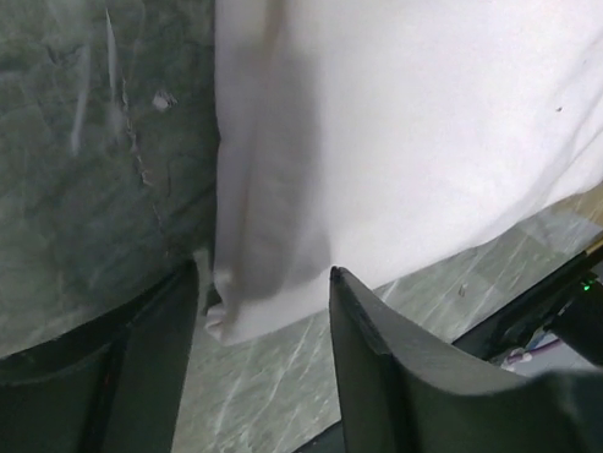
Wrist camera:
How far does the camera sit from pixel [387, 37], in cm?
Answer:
11.8 cm
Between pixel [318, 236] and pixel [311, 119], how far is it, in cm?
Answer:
4.0 cm
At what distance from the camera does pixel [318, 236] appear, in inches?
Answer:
5.7 in
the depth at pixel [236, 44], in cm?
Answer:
10.9 cm
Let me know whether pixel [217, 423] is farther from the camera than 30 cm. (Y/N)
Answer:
N
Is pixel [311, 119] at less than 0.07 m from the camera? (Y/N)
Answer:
N
